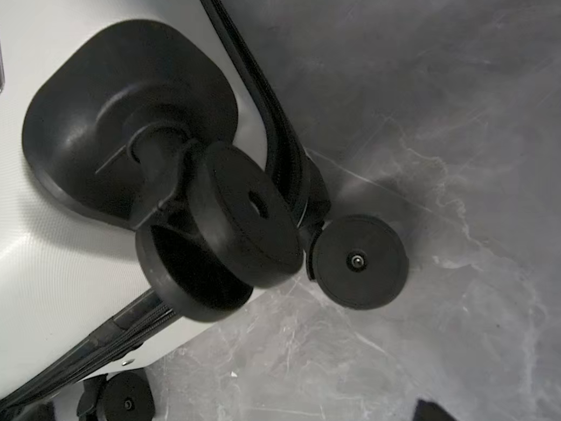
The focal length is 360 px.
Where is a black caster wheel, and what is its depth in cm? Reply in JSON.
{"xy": [360, 259], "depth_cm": 23.4}
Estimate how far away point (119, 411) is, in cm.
34.1
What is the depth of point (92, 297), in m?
0.190
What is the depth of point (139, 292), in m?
0.200
